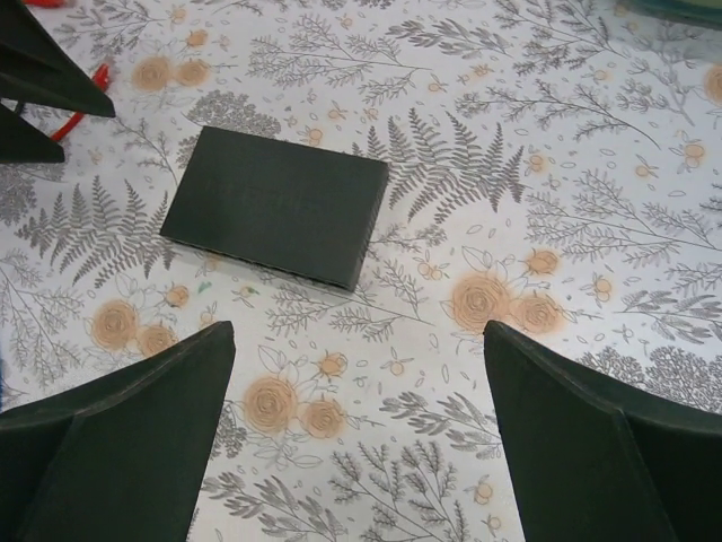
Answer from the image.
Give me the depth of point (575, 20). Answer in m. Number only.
0.374
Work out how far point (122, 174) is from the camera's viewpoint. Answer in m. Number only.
0.392
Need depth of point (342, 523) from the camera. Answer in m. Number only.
0.301
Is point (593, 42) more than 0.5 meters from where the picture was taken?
no
